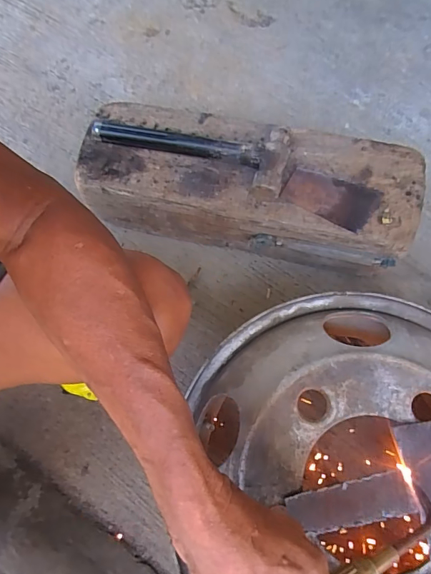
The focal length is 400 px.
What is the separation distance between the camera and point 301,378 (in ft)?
1.45

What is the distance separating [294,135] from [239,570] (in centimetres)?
52.5

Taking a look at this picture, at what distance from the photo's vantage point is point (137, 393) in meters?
0.26

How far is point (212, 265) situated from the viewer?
2.260ft

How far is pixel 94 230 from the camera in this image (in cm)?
28.8

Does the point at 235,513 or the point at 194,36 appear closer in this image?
the point at 235,513

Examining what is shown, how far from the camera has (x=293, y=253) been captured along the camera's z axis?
644 millimetres

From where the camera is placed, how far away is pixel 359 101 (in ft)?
2.57

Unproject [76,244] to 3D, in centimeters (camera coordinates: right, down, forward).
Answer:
(-9.5, -2.9, 27.3)

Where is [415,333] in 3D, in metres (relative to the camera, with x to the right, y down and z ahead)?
(0.236, 0.056, 0.481)

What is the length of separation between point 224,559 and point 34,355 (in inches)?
9.10

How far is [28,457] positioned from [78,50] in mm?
752

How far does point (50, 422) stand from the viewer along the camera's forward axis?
0.61m

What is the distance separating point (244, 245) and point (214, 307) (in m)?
0.11

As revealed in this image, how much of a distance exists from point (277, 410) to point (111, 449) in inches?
12.06

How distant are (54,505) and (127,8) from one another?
91.0cm

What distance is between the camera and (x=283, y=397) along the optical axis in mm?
436

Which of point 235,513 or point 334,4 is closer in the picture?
point 235,513

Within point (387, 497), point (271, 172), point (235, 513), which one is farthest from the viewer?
point (271, 172)

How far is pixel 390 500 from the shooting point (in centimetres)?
40.6

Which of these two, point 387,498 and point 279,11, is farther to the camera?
point 279,11

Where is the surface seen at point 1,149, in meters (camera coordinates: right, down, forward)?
(-0.144, -0.093, 0.269)

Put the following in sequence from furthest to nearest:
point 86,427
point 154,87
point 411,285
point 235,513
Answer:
point 154,87
point 411,285
point 86,427
point 235,513
